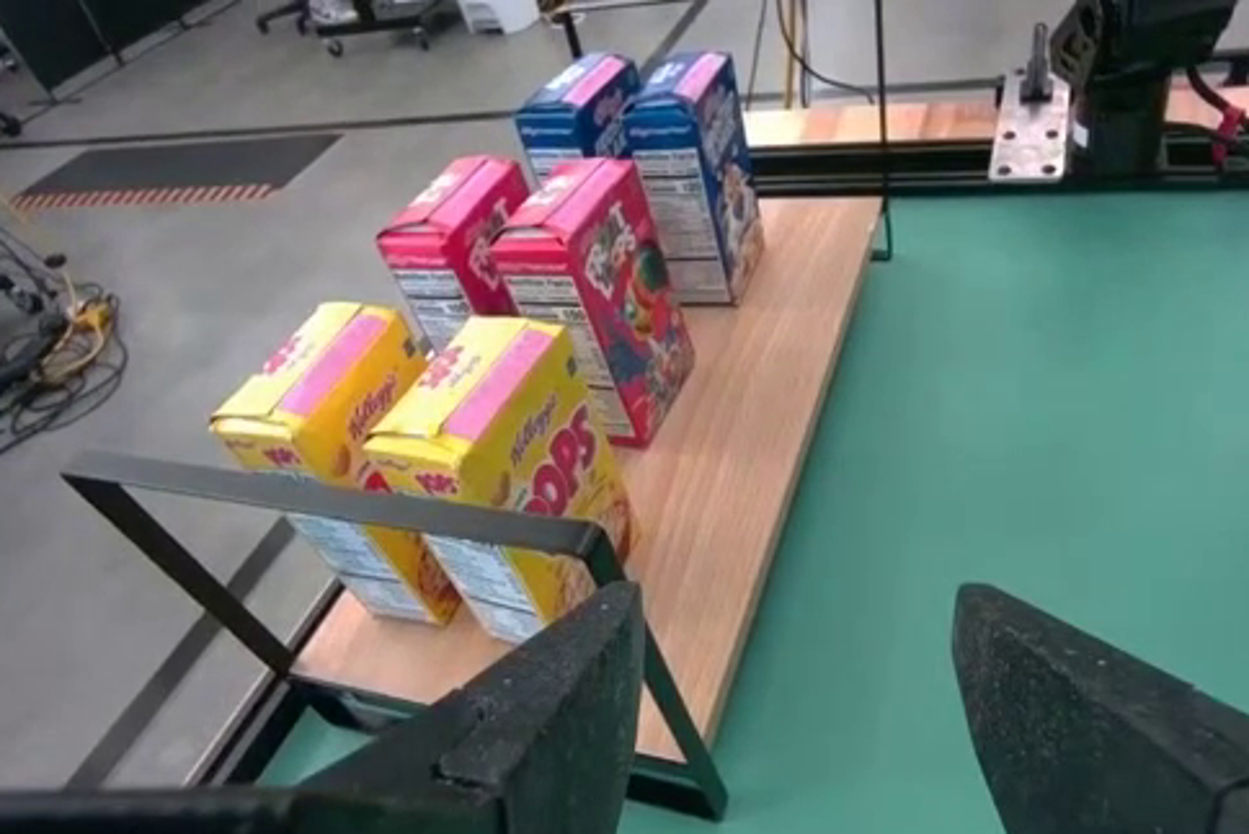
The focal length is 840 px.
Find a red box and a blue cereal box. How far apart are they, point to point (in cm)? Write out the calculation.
Red box: at (576, 249), depth ≈ 35.1 cm
Blue cereal box: at (685, 127), depth ≈ 42.0 cm
Difference across the image ≈ 9.0 cm
Depth difference = 42.0 - 35.1 = 6.9 cm
Distance = √(difference across the image² + depth difference²) = √(9.0² + 6.9²) = 11.3 cm
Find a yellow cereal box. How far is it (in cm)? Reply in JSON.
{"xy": [486, 440], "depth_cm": 27.2}
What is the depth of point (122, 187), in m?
3.308
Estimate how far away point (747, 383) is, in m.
0.448
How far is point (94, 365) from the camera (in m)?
2.399
